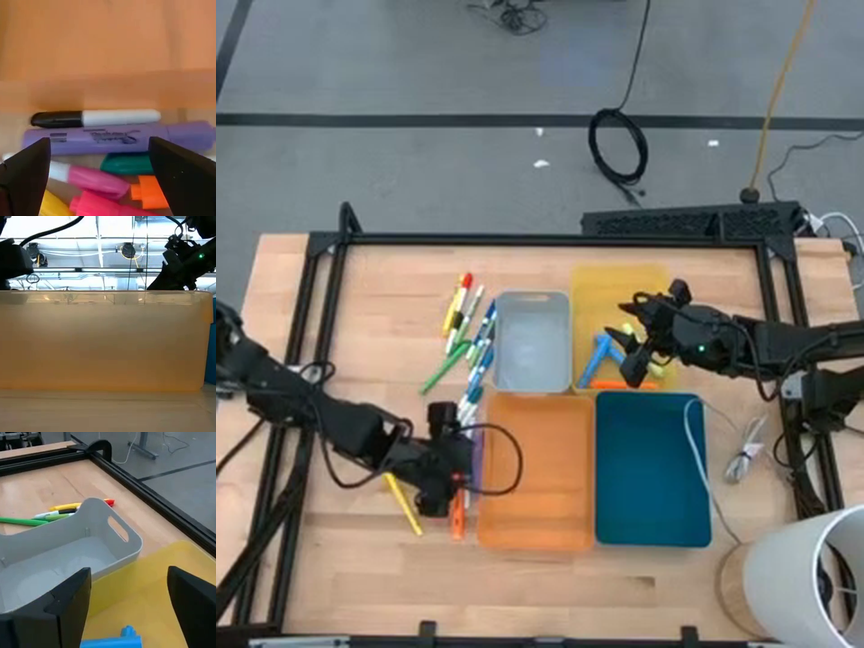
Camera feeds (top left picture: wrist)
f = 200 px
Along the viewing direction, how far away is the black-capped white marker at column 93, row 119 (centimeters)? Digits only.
13.0
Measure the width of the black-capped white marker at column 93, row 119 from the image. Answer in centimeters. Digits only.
1.0
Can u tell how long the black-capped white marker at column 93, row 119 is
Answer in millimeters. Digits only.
89
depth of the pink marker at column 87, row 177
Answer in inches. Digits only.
4.7
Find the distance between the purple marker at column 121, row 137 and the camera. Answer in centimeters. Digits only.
12.2
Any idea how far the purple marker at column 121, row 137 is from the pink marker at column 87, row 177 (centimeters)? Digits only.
3.2
